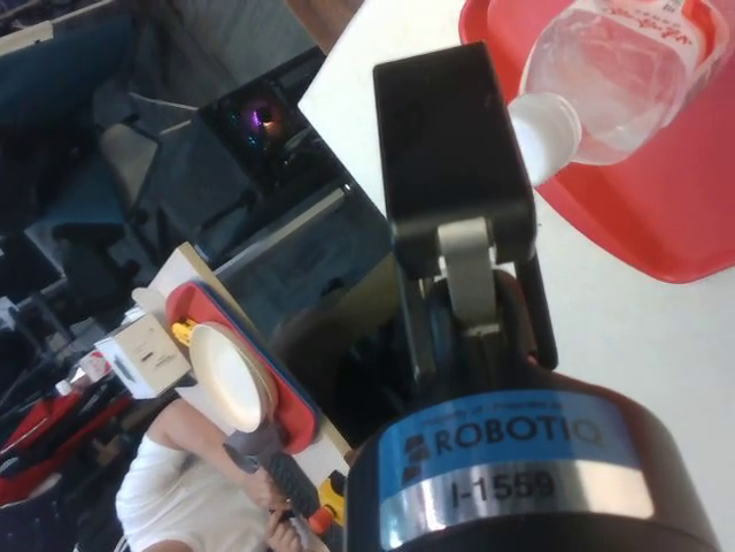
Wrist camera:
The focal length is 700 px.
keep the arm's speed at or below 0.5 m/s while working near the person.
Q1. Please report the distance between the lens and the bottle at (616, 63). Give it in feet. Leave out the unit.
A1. 0.9

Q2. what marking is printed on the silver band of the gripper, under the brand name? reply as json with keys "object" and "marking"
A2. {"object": "gripper", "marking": "I-1559"}

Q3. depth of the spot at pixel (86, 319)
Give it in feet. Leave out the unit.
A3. 10.6

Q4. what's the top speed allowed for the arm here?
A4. 0.5 m/s

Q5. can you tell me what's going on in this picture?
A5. a robotiq gripper is next to a clear bottle with a white cap on a red tray, with a person in a white shirt and a cluttered room in the background.

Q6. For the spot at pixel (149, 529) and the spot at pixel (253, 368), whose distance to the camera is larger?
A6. spot at pixel (149, 529)

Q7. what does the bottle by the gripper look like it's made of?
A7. clear plastic

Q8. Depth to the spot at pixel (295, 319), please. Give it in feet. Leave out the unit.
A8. 5.7

